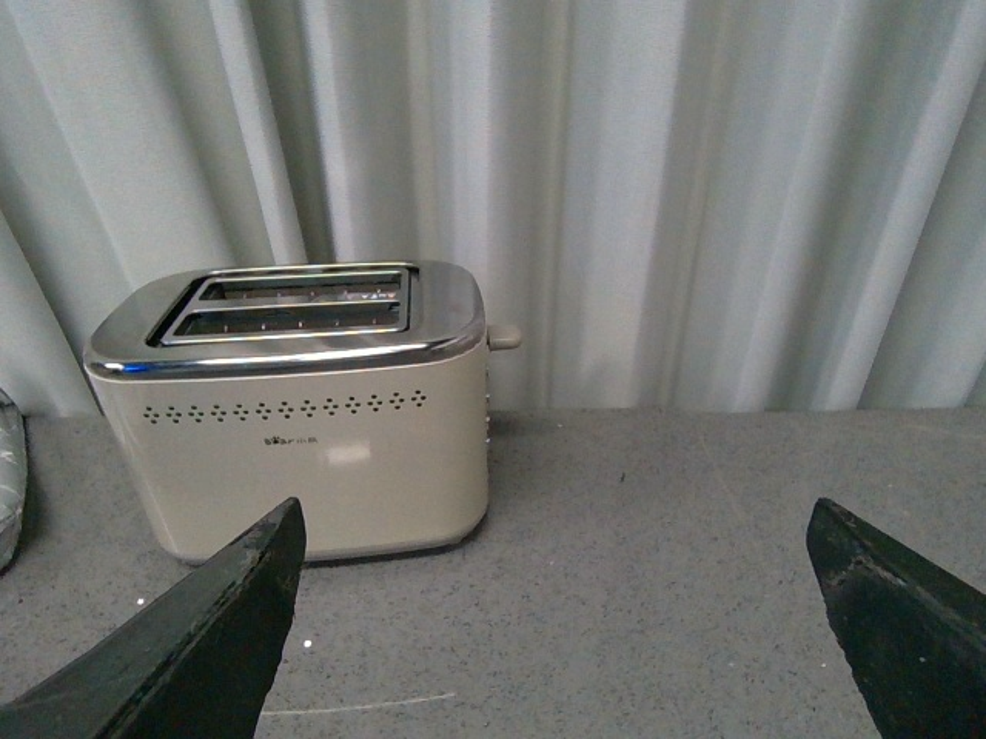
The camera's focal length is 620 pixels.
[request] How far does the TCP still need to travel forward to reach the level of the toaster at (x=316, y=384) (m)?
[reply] 0.235
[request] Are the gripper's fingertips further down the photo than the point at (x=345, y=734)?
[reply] No
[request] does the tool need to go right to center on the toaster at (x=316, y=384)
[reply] No
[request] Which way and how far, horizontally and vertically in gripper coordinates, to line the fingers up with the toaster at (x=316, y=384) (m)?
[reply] left: 0.114, then down: 0.115
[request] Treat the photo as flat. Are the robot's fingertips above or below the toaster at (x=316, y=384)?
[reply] Below
